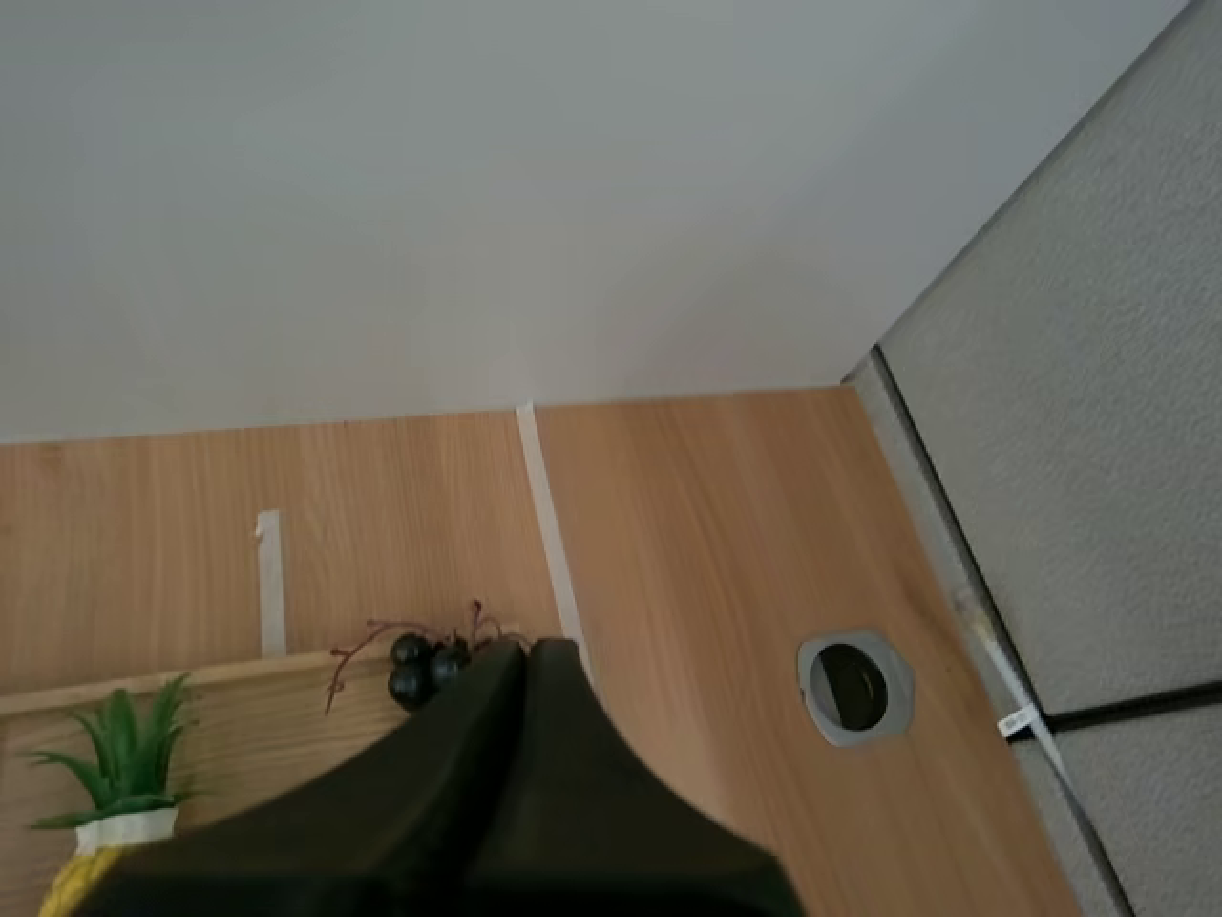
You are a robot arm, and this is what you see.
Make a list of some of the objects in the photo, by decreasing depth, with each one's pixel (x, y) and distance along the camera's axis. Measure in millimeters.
1. wooden tray: [260, 730], 372 mm
2. yellow toy pineapple: [134, 805], 306 mm

